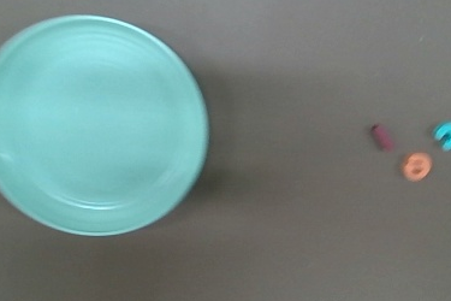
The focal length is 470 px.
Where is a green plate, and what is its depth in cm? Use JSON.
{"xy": [92, 121], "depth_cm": 42.0}
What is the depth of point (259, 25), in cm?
41.2
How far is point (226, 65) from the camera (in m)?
0.42
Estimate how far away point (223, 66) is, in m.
0.42
